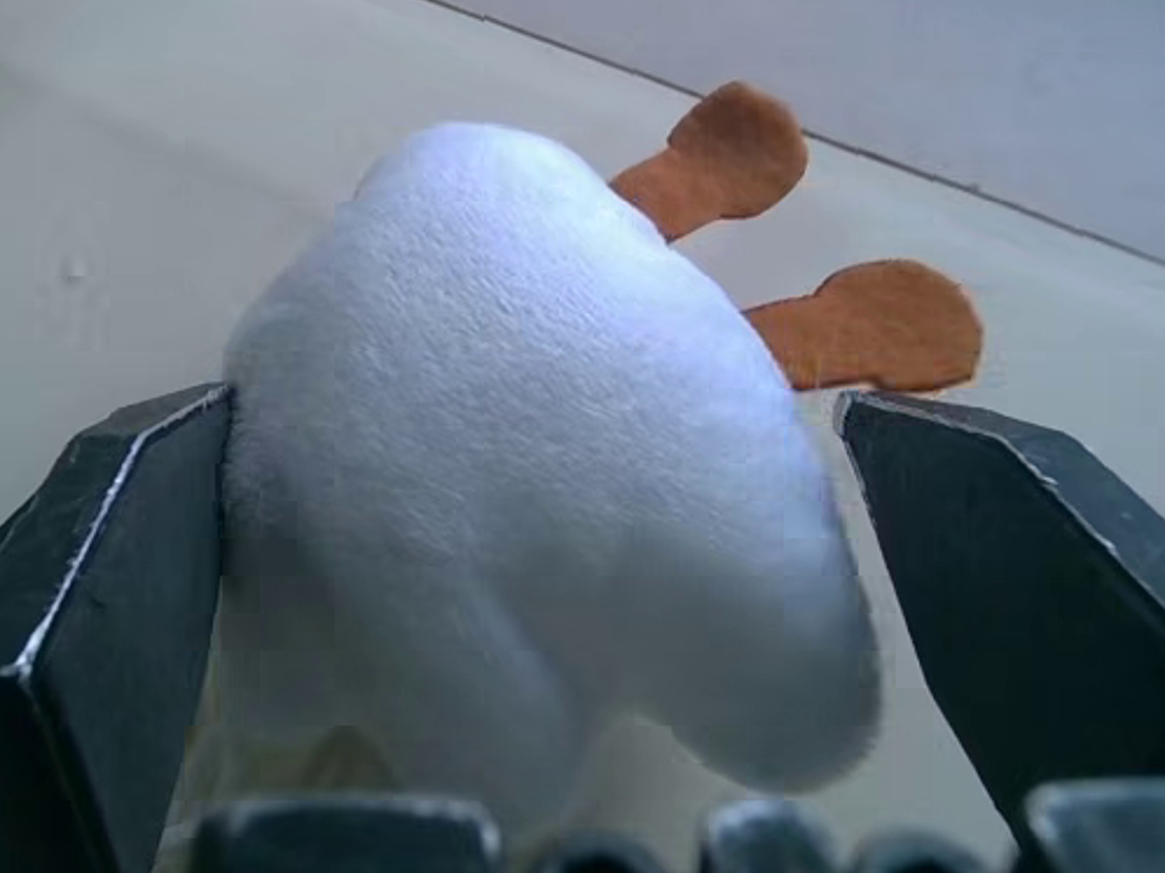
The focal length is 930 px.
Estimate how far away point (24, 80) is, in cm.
16.0
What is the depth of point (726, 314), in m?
0.089
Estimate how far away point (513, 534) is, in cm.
8.0
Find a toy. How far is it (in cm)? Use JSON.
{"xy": [534, 457], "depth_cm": 8.1}
